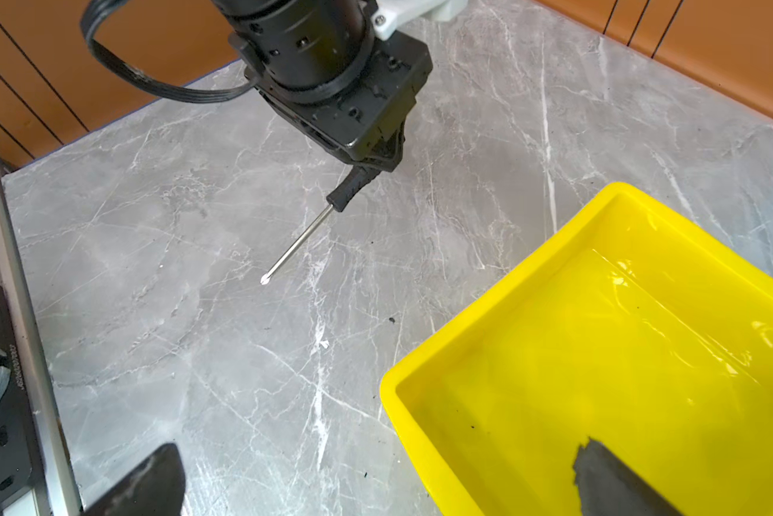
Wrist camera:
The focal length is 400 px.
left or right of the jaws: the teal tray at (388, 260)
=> Teal tray not visible
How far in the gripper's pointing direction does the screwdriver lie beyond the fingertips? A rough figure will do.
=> 21 centimetres
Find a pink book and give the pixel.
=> No pink book visible
